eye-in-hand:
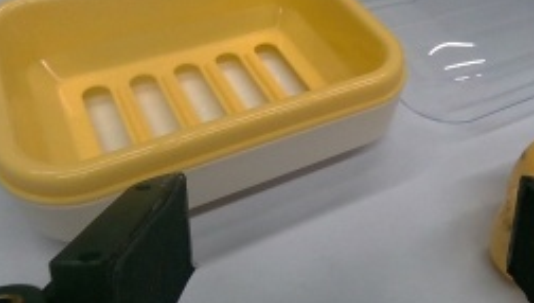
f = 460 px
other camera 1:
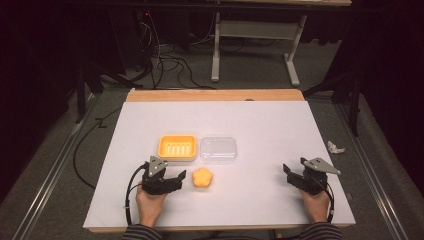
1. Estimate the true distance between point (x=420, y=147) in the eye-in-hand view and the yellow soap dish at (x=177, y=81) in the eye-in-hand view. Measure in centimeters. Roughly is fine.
10
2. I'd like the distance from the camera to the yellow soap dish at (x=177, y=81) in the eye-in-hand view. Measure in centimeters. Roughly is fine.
18
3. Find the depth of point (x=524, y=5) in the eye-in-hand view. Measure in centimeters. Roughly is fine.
25
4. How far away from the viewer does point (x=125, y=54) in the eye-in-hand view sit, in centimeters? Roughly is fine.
19
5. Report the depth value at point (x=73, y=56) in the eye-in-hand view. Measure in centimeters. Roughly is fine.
18
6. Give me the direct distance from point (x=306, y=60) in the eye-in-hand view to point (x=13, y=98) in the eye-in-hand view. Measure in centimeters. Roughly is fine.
11
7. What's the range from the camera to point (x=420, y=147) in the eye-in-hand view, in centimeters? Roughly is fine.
17
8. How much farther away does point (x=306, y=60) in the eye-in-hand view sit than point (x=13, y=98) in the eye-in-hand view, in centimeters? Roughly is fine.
5
